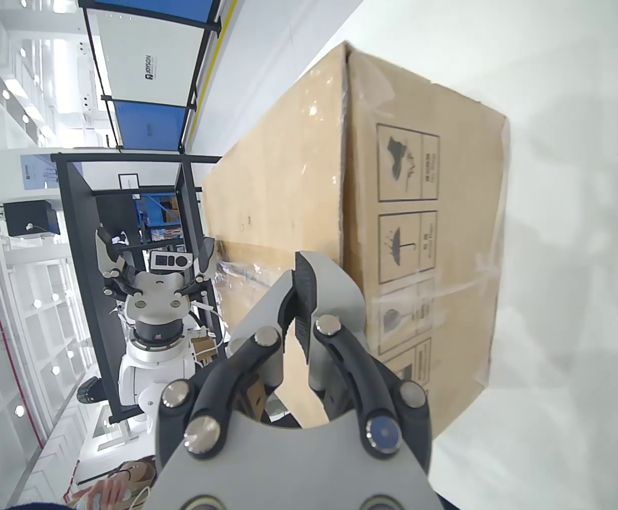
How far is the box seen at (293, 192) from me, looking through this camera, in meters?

Approximately 0.142 m.

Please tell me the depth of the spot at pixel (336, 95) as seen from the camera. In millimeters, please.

Approximately 100 mm.

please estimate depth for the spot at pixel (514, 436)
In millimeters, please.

Approximately 205 mm.

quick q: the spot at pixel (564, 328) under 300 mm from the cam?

Yes.

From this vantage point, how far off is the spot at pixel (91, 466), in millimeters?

Approximately 3244 mm.

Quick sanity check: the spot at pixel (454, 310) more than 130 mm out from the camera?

Yes.

